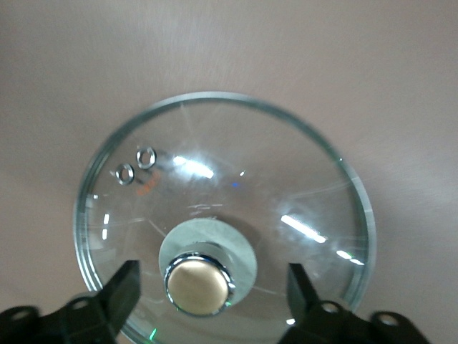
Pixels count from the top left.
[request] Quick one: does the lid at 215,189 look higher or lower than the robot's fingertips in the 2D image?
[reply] higher
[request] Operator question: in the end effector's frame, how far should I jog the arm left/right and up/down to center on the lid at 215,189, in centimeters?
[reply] left by 0.2 cm; up by 4.6 cm
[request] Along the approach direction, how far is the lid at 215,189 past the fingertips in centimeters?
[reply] 6.1 cm
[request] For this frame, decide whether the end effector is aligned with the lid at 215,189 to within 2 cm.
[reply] no
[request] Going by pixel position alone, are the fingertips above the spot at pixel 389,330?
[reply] yes
